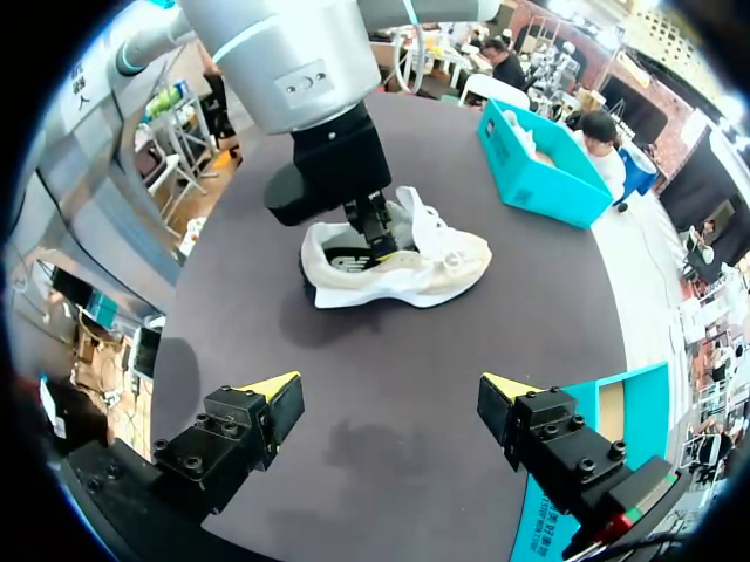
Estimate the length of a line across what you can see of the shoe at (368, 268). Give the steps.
True span ≈ 24.4 cm
Edge pixels: (308, 294), (456, 230)
Apparent span = sqrt((456 - 308)^2 + (294 - 230)^2) = 161 px
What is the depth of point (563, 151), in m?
0.582
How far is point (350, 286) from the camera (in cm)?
30.6
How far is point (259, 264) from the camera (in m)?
0.374
